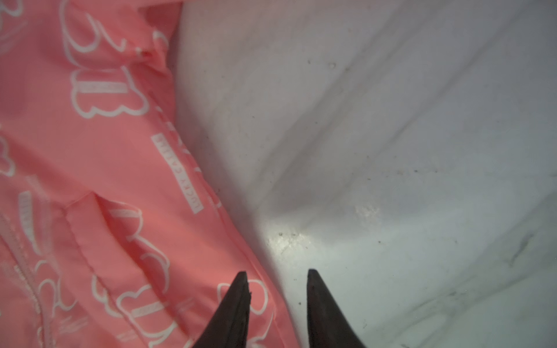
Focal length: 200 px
What depth does the camera see the point at (425, 14) at? Use a full sentence.
=> The point at (425, 14) appears at a camera distance of 99 mm.
Is the distance from the camera to the point at (159, 252) smaller than the distance from the camera to the point at (464, 33)? True or false?
=> false
Find the distance between the point at (346, 113) and the camera. Use a full sentence.
=> The point at (346, 113) has a depth from the camera of 112 mm.
So is the point at (405, 106) further from the camera than 50 mm, would you say? True or false?
=> true
What's the z-distance of the point at (483, 201) from the camera? Use a full sentence.
=> The point at (483, 201) lies at roughly 112 mm from the camera.
